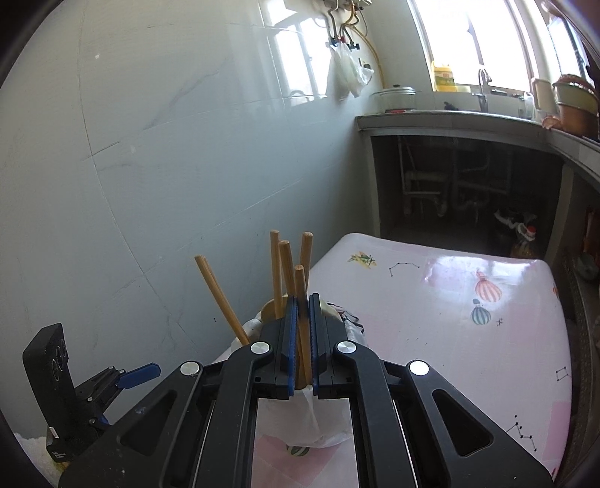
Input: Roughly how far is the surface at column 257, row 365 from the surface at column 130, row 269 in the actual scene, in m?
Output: 0.541 metres
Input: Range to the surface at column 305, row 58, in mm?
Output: 689 millimetres
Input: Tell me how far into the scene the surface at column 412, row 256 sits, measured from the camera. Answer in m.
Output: 0.486 metres
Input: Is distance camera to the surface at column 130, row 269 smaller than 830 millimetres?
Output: Yes
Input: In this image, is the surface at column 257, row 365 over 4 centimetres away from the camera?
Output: Yes
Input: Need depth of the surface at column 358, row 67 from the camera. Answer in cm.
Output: 83.0 centimetres
